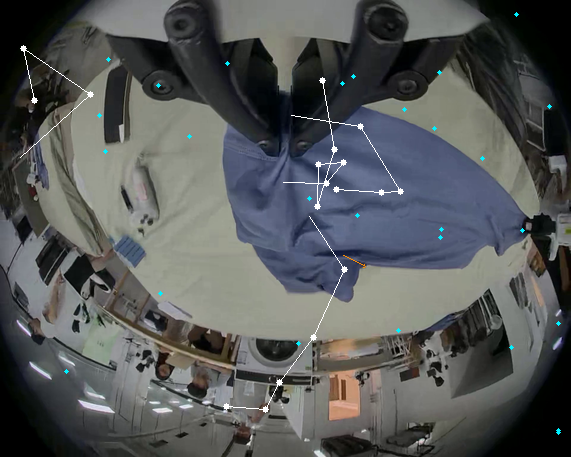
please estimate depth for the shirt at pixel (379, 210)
219 millimeters, roughly.
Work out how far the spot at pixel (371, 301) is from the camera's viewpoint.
Looks like 459 millimeters.
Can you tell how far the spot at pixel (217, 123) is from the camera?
Its depth is about 189 millimeters.
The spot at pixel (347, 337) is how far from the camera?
The camera is 753 millimeters from the spot at pixel (347, 337).
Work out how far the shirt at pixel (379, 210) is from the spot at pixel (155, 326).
Straight line: 4344 millimeters.
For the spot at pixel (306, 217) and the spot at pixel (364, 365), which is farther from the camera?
The farther one is the spot at pixel (364, 365).
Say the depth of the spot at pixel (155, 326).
It's 2539 millimeters away.
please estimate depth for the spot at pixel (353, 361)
That's 1094 millimeters.
